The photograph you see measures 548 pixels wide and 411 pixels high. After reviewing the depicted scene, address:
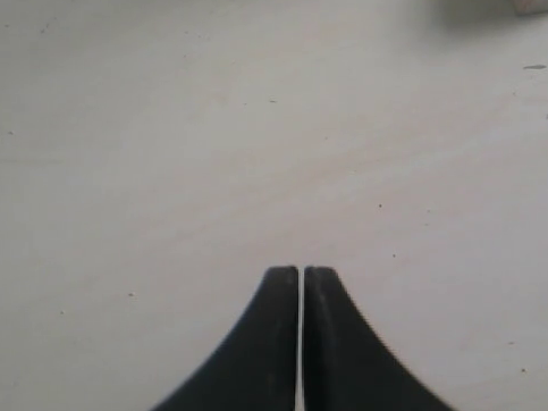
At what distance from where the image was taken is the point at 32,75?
0.351m

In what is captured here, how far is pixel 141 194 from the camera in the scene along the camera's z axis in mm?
342

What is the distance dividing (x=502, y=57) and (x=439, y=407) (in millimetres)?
315

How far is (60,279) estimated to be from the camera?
342mm

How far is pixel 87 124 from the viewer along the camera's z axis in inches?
13.67

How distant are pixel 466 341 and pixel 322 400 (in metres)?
0.274

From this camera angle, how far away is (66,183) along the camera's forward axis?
345 mm

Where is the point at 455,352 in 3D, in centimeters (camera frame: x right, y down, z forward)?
(10.5, 8.4, 32.7)

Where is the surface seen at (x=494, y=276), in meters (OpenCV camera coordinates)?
(0.129, 0.041, 0.329)

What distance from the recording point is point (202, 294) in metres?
0.337

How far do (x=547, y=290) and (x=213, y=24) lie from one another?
0.844 feet

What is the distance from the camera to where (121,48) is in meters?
0.349

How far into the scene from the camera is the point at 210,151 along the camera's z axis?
34.2cm

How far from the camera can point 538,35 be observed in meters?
0.338

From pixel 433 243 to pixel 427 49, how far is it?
0.120 m

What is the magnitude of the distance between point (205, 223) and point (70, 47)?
5.51 inches

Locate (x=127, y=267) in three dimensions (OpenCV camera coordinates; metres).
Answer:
(-0.086, 0.036, 0.340)

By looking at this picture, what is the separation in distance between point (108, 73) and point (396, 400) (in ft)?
1.047
